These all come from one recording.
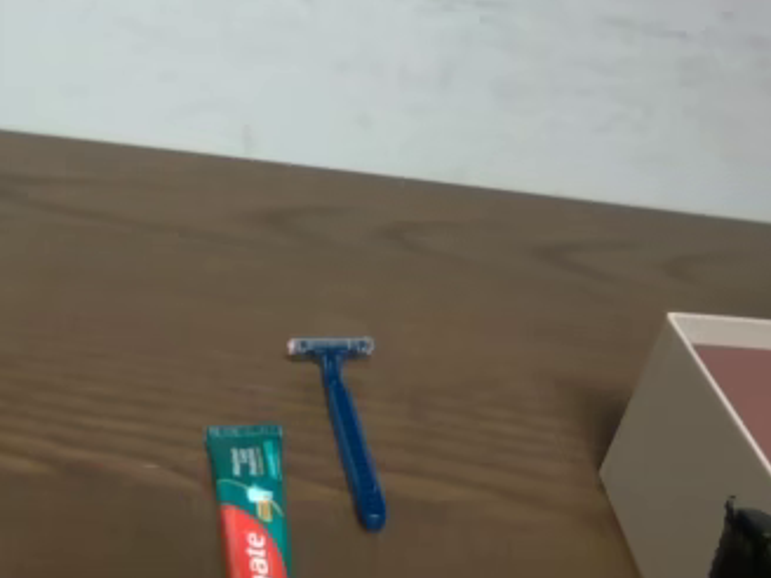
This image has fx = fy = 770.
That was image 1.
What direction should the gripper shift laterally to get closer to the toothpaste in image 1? left
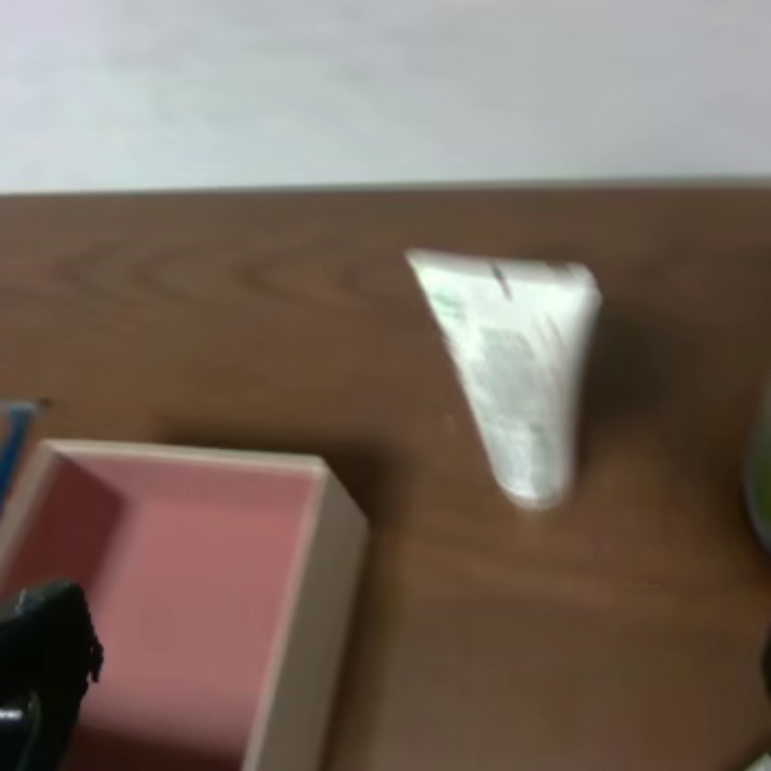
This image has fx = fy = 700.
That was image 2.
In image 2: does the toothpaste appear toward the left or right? right
